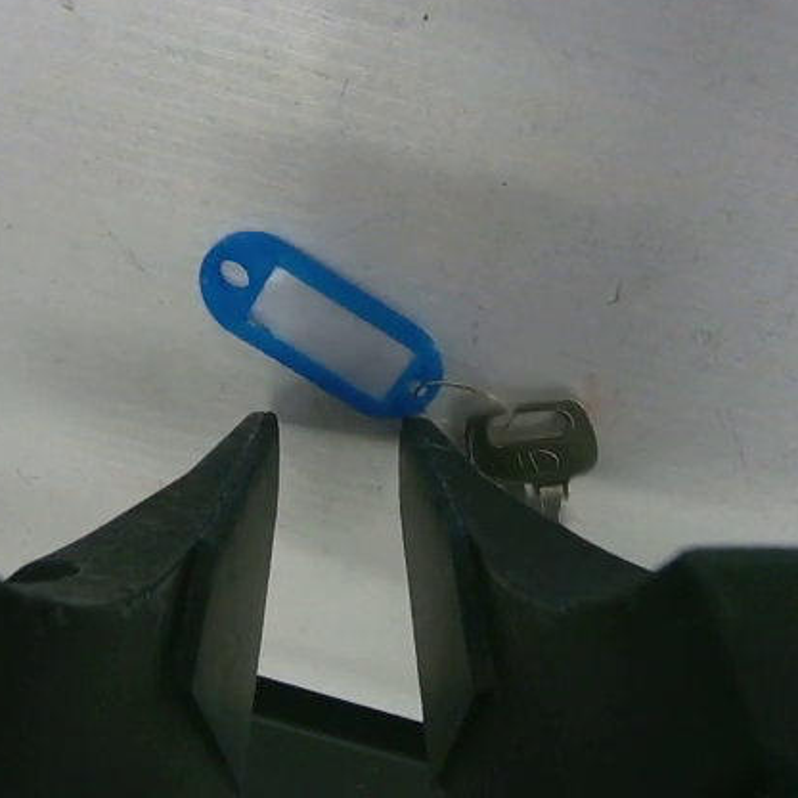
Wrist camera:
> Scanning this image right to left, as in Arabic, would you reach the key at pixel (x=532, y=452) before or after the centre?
Before.
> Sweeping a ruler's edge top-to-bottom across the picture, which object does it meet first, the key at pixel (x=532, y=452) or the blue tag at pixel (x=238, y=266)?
The blue tag.
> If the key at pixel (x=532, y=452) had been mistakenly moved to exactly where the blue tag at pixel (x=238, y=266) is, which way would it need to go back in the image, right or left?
Right.
